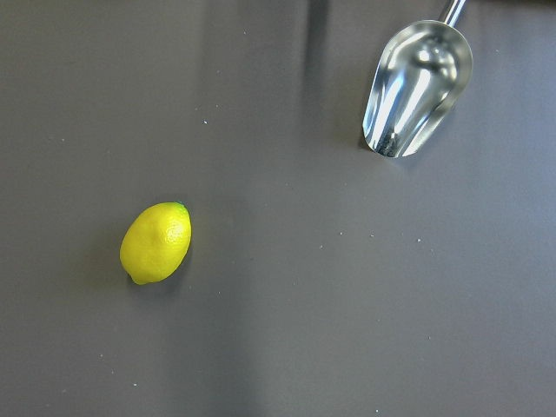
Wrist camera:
> Say the depth of pixel (319, 16).
Depth: 48.6 centimetres.
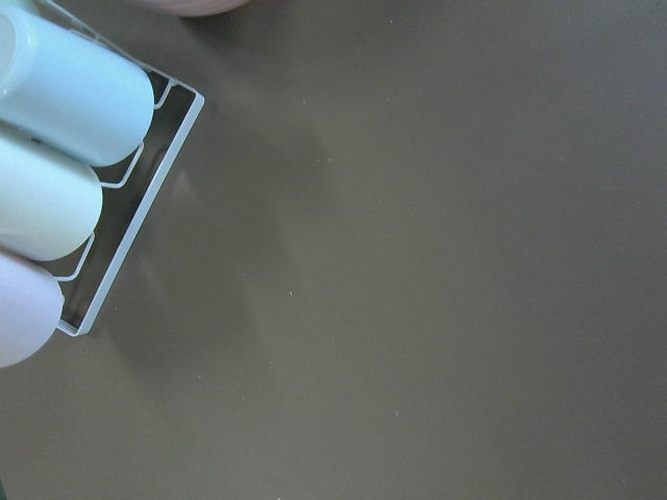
> Say the depth of pixel (552, 360).
Depth: 35.5 centimetres.
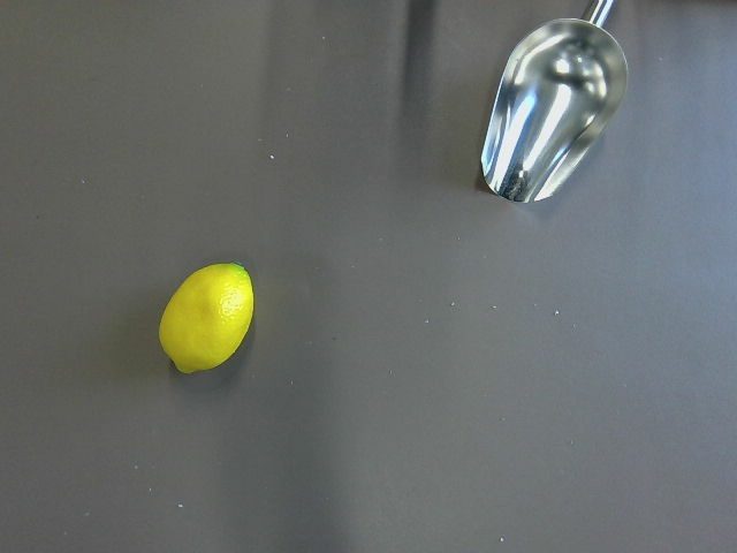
> Say the depth of pixel (7, 212).
Depth: 46.4 centimetres.
